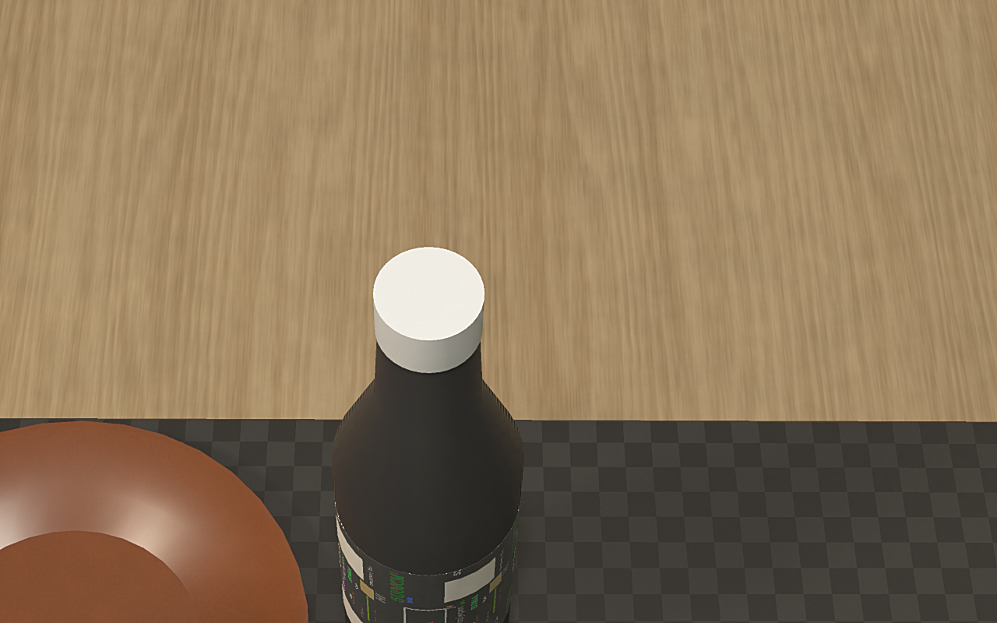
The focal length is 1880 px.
Input: Measure how far the spot at x=656, y=443 and the spot at x=795, y=598 are from each other.
a) 0.04 meters
b) 0.01 meters
c) 0.08 meters
d) 0.02 meters
Output: c)
Input: From the camera's point of view, is the bottle at pixel x=428, y=458 or the spot at x=390, y=126 farther away?
a) the bottle at pixel x=428, y=458
b) the spot at x=390, y=126
Output: b)
Input: Which one's nearer, the spot at x=7, y=611 or the spot at x=261, y=190?
a) the spot at x=7, y=611
b) the spot at x=261, y=190
Output: a)
Input: Estimate the camera's range to the spot at x=795, y=598.
a) 1.22 meters
b) 0.42 meters
c) 0.71 meters
Output: c)
Input: What distance is the spot at x=656, y=443 from the camera at?
a) 0.46 meters
b) 0.75 meters
Output: b)
Input: At what distance from the camera does the spot at x=701, y=209 appear?
a) 1.20 meters
b) 1.91 meters
Output: b)
Input: Please report the distance between the lens and the spot at x=825, y=83.
a) 2.00 meters
b) 4.19 meters
Output: a)
